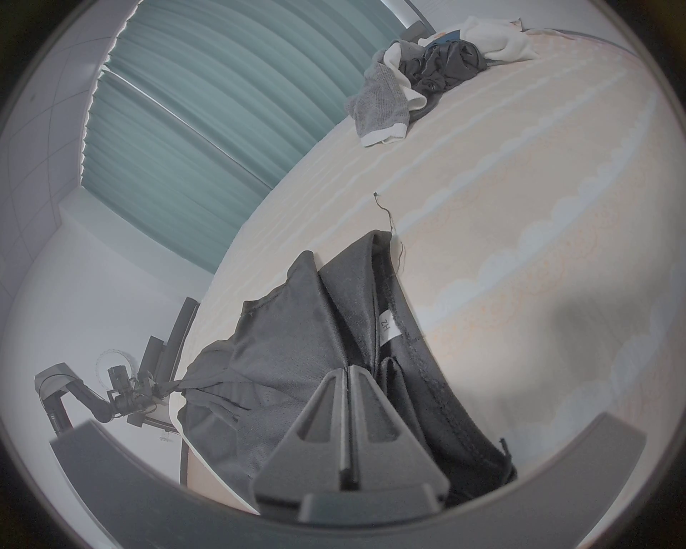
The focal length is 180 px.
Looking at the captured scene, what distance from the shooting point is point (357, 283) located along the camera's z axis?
0.410 ft

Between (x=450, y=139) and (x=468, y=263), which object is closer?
(x=468, y=263)

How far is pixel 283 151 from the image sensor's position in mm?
1327

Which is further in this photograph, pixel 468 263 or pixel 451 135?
pixel 451 135

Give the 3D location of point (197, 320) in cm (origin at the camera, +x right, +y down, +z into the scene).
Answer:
(-76.5, 24.2, 80.2)

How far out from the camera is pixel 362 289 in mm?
119

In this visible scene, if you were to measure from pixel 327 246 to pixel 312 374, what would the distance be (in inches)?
5.46

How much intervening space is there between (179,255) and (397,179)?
2.897 meters

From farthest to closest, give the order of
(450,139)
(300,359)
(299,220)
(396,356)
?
(299,220)
(450,139)
(300,359)
(396,356)

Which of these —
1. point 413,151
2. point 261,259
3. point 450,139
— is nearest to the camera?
point 450,139

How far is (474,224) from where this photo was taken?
3.99 inches

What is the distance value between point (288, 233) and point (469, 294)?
0.327 meters

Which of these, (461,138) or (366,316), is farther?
(461,138)

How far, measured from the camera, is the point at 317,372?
0.381 ft

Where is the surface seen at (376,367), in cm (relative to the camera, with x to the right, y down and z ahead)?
(1.8, 4.9, 9.1)

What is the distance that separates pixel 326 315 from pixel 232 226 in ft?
7.073

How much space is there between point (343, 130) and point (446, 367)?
2.601 feet

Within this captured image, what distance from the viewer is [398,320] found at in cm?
10.6

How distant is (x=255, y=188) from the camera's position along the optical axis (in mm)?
1548

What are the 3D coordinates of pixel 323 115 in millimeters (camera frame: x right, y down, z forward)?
(-151, -1214, 1152)

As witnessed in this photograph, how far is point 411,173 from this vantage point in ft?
0.572

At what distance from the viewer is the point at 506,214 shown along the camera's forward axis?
88mm

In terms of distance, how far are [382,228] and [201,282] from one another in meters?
2.767
